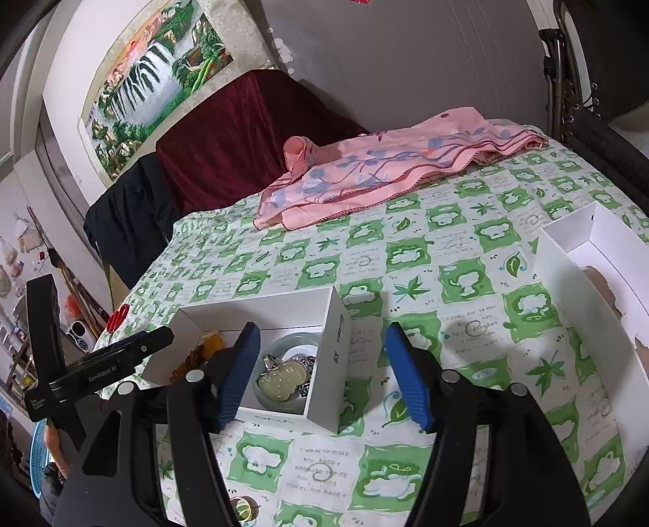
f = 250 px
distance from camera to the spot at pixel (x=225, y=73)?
It's 53.0 cm away.
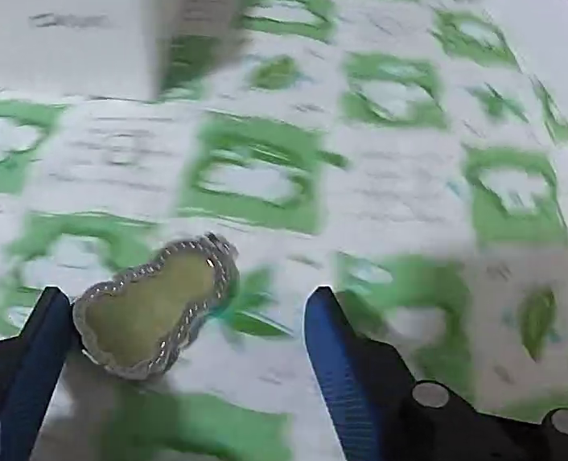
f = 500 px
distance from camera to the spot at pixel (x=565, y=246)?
It's 15.9 cm away.
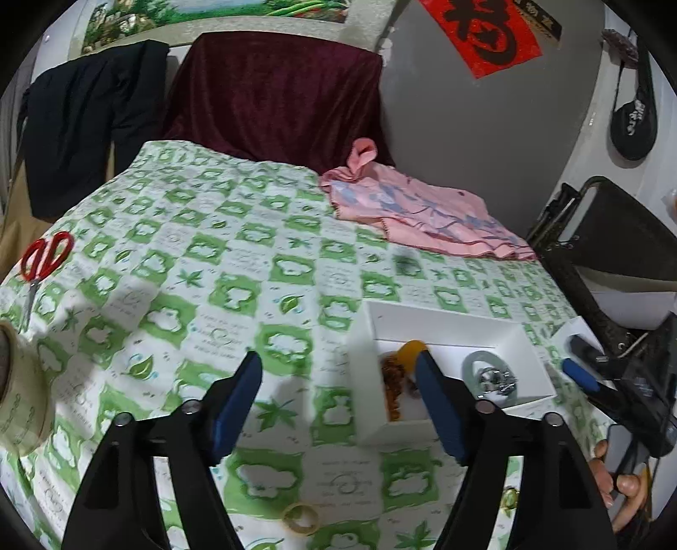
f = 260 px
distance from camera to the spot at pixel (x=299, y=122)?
It's 43.2 cm away.
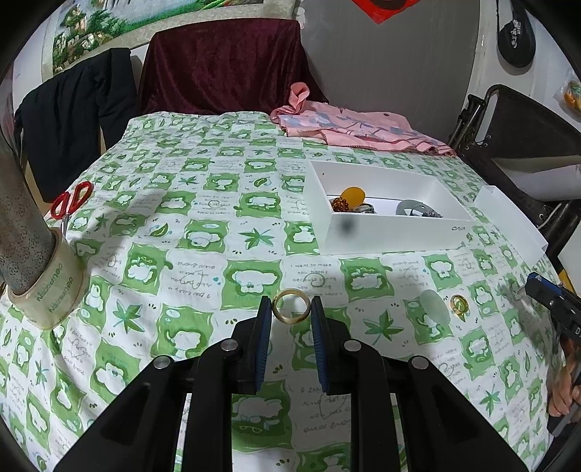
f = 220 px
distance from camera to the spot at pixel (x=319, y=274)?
It's 17.9 cm away.
